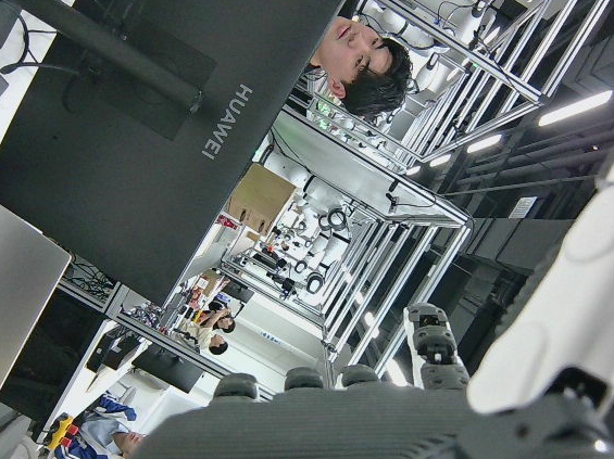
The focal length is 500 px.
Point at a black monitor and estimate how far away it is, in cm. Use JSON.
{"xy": [140, 138], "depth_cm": 68.2}
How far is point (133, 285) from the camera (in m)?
0.71
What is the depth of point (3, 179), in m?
0.73
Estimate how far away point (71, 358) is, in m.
2.25
